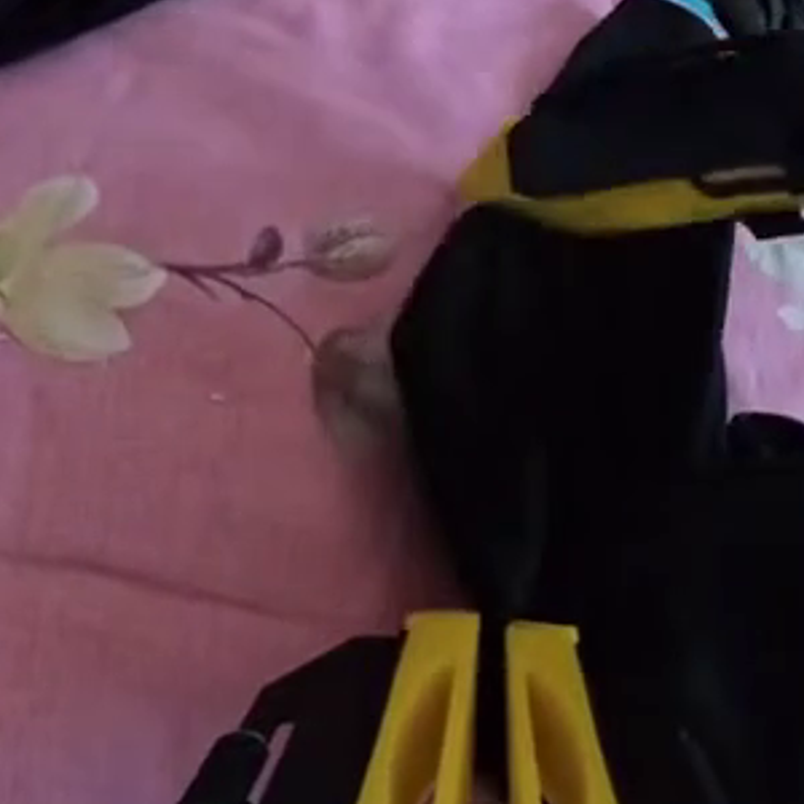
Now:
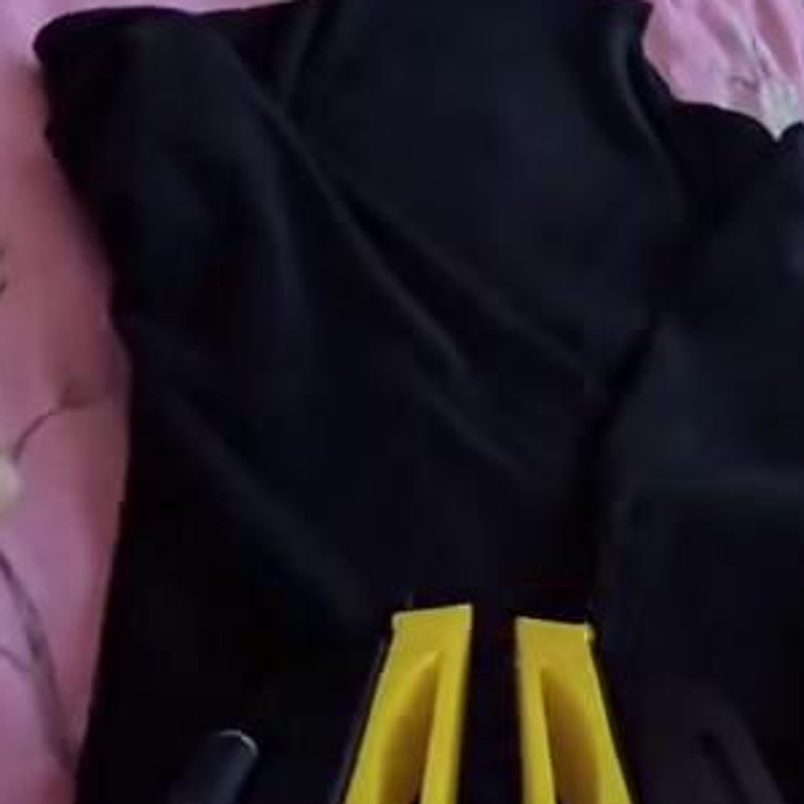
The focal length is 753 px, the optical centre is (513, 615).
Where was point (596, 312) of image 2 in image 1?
out of view
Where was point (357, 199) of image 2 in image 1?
out of view
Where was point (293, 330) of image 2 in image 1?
out of view
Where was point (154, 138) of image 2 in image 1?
out of view
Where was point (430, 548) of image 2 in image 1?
out of view
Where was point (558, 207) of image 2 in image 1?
out of view
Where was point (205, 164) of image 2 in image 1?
out of view
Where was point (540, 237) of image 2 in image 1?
out of view
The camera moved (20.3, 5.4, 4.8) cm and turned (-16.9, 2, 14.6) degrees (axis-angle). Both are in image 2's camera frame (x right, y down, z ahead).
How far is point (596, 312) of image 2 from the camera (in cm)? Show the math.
Same point in image 1: out of view, so can't triangulate
Estimated depth ≈ 28.6 cm
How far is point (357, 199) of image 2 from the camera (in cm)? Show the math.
Same point in image 1: out of view, so can't triangulate
Estimated depth ≈ 23.7 cm
